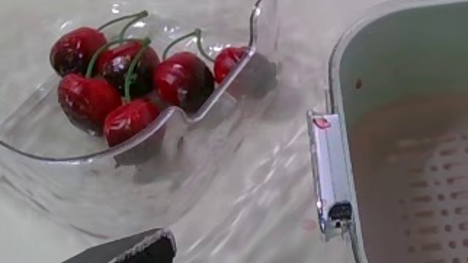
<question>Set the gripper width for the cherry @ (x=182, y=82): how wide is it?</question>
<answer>1.2 inches</answer>
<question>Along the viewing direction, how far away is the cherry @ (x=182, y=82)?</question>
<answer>11.3 inches</answer>
